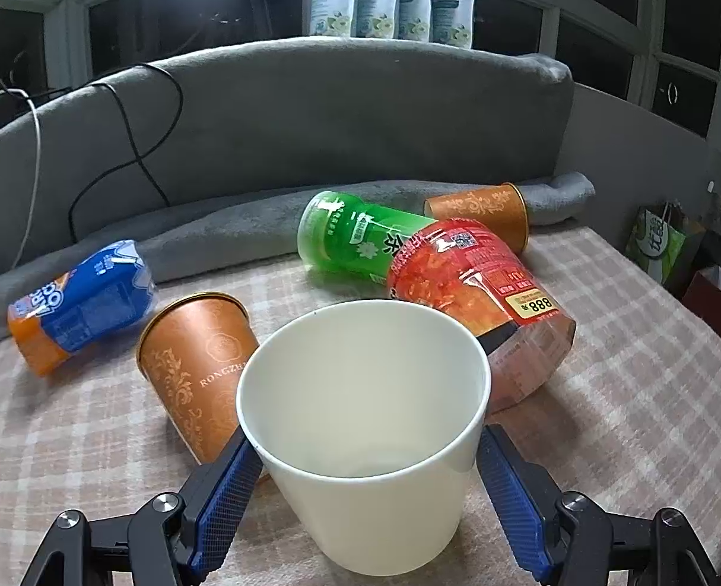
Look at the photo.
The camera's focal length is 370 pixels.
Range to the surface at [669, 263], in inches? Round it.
20in
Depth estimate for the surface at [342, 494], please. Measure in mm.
76mm
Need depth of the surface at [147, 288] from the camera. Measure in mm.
246mm
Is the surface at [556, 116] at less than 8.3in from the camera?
no
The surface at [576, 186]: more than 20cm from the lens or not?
yes
